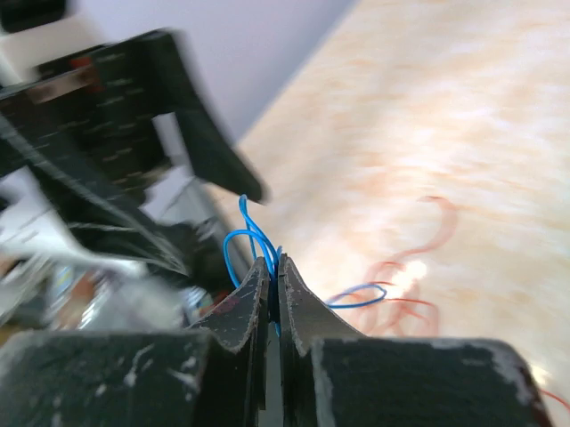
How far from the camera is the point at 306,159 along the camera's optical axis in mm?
597

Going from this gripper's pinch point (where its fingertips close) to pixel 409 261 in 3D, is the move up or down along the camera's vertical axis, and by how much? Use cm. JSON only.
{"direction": "down", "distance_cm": 3.3}

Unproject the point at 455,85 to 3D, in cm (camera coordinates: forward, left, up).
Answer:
(47.1, -23.2, 17.8)

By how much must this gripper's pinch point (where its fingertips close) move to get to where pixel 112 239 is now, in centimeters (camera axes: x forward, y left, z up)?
(6.1, 10.1, 0.6)

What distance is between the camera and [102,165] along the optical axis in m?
0.214

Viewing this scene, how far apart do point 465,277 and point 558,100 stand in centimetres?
22.3

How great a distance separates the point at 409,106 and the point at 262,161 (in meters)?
0.287

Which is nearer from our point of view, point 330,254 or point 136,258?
point 136,258

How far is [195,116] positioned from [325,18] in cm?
65.9

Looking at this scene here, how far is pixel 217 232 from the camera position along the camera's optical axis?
0.653 meters

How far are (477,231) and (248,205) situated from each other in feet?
1.270

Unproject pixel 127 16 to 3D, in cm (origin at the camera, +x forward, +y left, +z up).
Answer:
(60.0, 27.3, 34.8)

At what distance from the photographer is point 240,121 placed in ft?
2.598

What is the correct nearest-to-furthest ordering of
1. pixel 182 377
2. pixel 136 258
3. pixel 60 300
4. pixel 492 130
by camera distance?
pixel 182 377
pixel 136 258
pixel 492 130
pixel 60 300

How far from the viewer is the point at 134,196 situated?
0.238 meters

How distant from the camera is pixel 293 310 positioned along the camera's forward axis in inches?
3.49

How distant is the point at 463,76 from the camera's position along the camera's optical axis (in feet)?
1.538

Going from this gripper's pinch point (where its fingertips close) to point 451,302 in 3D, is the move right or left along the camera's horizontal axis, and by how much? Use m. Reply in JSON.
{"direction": "right", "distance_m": 0.175}

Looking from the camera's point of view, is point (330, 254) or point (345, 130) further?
point (345, 130)

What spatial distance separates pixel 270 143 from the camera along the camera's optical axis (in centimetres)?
68.6

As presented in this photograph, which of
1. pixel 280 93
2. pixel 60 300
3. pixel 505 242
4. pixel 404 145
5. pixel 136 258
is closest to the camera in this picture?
pixel 136 258

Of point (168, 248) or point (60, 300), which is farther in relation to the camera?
point (60, 300)

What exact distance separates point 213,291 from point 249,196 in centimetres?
37.8

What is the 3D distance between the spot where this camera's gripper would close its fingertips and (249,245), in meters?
0.450

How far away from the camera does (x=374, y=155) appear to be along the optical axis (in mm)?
507

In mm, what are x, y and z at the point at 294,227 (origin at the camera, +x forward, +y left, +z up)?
(546, -15, -17)

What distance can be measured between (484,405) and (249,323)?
0.056 metres
